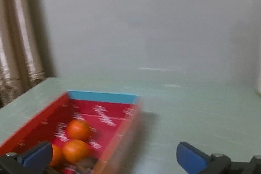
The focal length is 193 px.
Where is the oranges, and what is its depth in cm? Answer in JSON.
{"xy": [79, 129], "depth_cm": 31.5}
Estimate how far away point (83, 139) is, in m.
0.32
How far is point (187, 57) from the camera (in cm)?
51.0
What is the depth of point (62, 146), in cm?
32.5
